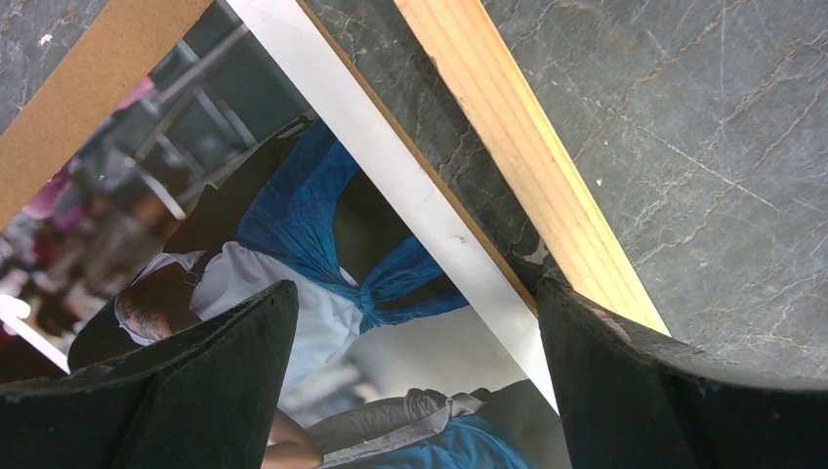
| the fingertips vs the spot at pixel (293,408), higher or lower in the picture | higher |
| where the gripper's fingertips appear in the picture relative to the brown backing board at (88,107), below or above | below |
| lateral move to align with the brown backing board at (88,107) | left 10 cm |
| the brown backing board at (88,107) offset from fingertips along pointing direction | 4 cm |
